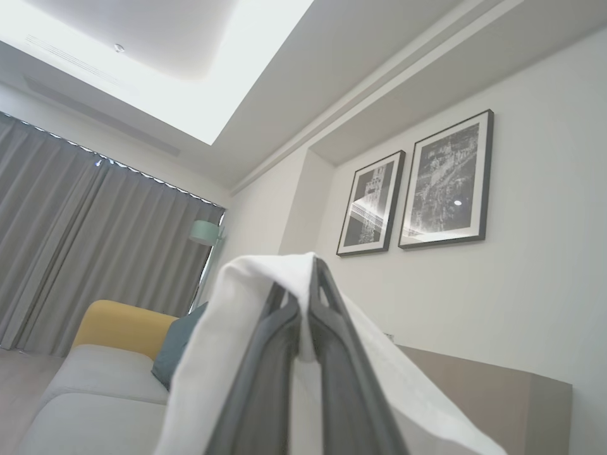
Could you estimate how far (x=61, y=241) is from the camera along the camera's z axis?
118.81 inches

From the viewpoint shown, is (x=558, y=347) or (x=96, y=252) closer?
(x=558, y=347)

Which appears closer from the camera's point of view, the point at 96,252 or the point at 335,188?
the point at 335,188

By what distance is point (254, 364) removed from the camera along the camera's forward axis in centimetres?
6.3

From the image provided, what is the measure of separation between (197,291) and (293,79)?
8.587ft

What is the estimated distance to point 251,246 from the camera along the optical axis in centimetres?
259.4

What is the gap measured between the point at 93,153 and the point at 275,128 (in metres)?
2.13

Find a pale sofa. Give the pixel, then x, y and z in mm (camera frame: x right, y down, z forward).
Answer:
[98, 392], at (-899, 724, 1290)

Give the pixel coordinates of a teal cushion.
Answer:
(174,353)

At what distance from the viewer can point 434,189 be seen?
58.13 inches

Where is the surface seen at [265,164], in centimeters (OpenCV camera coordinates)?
(-37.1, -61.0, 303.1)

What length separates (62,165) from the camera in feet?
10.27

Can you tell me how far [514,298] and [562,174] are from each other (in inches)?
18.24

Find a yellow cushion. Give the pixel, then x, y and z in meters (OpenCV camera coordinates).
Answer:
(119, 325), at (-1.492, 0.796, 2.429)

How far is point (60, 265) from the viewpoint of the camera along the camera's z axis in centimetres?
298.4

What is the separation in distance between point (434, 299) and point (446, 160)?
67.0 centimetres

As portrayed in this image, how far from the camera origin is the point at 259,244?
245.2 cm

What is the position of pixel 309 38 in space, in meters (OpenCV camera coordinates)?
(0.034, -1.072, 1.783)

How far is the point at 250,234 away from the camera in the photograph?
9.032 ft
